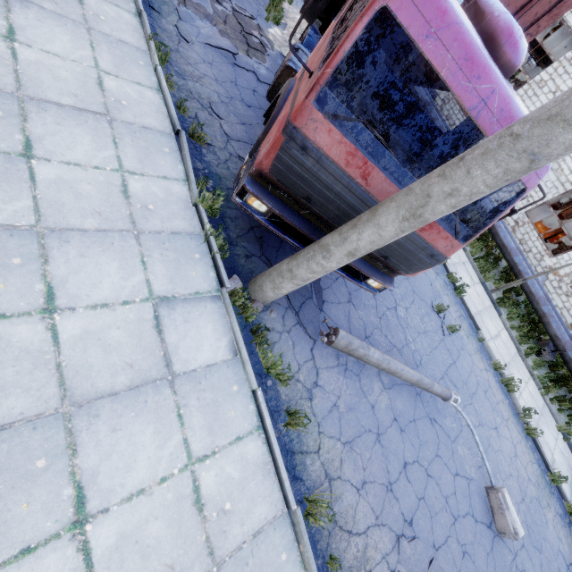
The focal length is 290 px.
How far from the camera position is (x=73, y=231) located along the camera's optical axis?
344 cm

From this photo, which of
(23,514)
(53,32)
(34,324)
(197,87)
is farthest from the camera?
(197,87)

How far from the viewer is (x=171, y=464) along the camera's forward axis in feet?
10.1

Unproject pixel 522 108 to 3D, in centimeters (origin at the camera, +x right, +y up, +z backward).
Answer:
(257, 193, -311)

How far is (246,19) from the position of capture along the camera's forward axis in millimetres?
8703

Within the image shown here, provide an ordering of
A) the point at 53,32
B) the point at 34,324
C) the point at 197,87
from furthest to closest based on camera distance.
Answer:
the point at 197,87 > the point at 53,32 > the point at 34,324

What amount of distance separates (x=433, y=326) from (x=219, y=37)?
942 cm

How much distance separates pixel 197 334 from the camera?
3.81m

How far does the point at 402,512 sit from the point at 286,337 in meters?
3.46

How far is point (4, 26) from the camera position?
3.96 meters

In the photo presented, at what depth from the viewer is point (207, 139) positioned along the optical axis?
5.21 meters

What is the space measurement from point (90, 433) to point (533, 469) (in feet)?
36.2

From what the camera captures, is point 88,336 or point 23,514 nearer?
point 23,514

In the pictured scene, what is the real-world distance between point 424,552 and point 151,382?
16.8ft

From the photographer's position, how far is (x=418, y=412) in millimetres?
6031

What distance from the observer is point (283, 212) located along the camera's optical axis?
12.4 feet

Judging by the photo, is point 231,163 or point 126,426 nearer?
point 126,426

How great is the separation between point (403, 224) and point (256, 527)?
3.76m

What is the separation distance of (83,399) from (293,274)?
2.67 meters

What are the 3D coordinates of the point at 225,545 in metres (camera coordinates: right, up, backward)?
(-0.65, -2.81, -3.09)

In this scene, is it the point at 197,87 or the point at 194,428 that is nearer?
the point at 194,428

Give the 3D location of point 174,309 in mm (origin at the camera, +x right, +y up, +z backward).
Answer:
(-1454, -309, -3736)

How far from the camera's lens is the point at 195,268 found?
4.22 m
